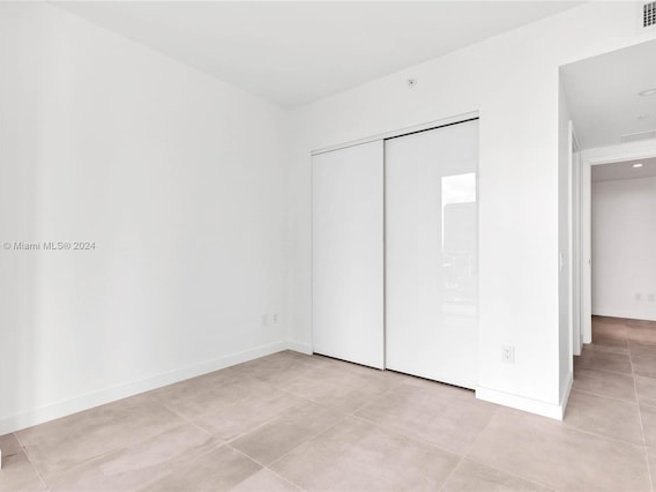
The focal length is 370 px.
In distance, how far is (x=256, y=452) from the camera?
200 centimetres

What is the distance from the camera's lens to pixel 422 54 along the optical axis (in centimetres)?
298

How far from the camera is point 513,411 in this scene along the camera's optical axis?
100 inches

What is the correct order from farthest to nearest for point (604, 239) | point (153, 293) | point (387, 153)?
point (604, 239), point (387, 153), point (153, 293)

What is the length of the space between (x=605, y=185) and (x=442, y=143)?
4956 mm

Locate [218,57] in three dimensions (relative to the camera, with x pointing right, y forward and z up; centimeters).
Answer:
(-89, 299, 154)

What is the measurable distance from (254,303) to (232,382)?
2.87 feet

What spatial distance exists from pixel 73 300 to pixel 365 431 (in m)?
2.09

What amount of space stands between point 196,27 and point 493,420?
3.32 m

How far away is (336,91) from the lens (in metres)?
3.67

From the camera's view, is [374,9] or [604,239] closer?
[374,9]

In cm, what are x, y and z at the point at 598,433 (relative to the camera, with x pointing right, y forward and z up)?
(160, 224, -111)

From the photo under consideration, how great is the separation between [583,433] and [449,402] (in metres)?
0.78

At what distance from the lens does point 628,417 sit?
247 cm

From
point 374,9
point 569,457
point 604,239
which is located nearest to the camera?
point 569,457

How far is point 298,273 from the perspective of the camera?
13.2ft

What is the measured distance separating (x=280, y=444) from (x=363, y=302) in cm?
171

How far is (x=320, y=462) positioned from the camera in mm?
1914

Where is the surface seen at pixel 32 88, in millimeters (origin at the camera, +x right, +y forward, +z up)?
(-1863, 2281, 995)

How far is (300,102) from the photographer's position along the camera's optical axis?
3920mm

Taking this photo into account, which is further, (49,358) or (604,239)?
(604,239)

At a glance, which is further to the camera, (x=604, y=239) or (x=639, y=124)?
(x=604, y=239)

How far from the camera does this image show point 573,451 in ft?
6.73
